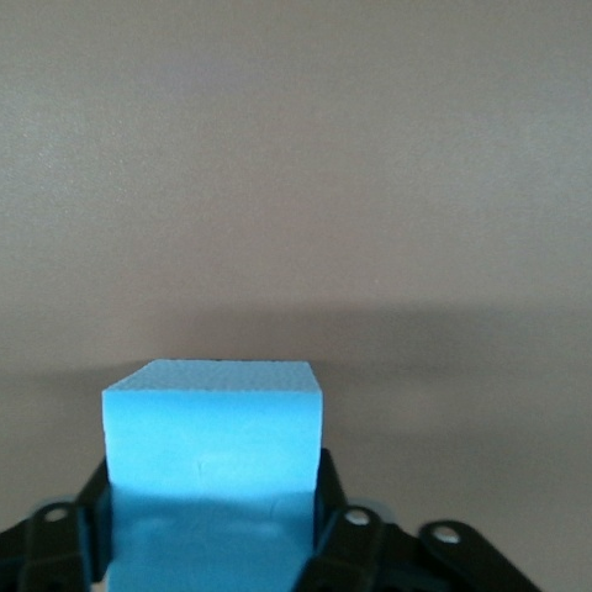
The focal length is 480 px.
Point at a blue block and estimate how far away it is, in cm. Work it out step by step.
Location: (215, 440)
Endpoints: (110, 476), (316, 476)
Size in the image = 316 - 110 = 206 px
Physical size ≈ 5.5 cm
Distance = focal length * physical size / size in the image = 480 * 5.5 / 206 = 12.8 cm
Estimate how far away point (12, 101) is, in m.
0.172
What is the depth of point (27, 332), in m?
0.181
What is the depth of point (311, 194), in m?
0.181
